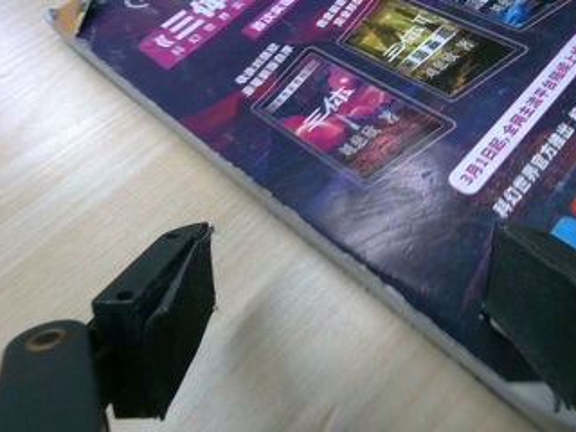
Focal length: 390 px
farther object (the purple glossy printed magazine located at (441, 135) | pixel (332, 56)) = pixel (332, 56)
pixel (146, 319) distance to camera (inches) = 2.7
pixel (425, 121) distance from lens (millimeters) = 136
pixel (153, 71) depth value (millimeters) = 170
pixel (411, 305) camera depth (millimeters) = 107
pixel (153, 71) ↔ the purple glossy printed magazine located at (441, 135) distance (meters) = 0.121
